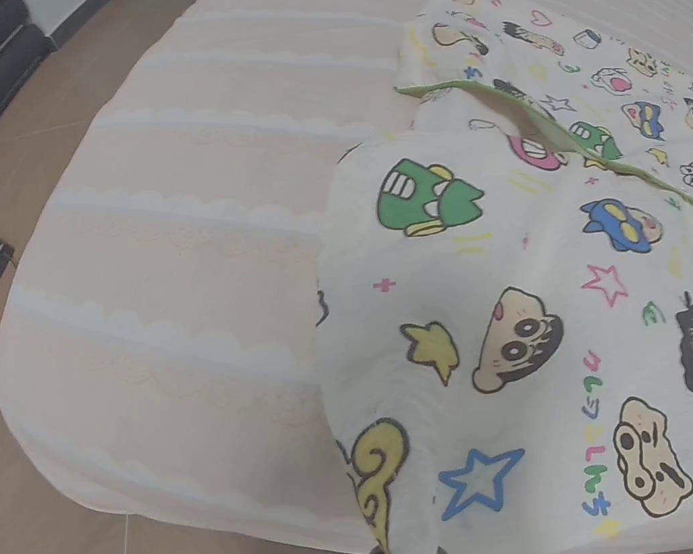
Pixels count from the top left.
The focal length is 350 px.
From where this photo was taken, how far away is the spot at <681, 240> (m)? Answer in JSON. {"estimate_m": 0.170}
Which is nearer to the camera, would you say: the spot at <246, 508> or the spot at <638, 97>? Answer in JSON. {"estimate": "spot at <246, 508>"}
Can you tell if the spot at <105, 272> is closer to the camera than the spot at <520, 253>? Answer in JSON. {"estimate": false}
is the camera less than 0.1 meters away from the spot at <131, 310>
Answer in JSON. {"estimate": false}
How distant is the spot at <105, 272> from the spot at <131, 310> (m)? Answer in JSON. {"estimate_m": 0.035}
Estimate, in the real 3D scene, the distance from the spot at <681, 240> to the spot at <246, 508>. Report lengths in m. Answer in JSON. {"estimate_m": 0.303}
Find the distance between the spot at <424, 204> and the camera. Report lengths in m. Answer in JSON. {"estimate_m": 0.178}
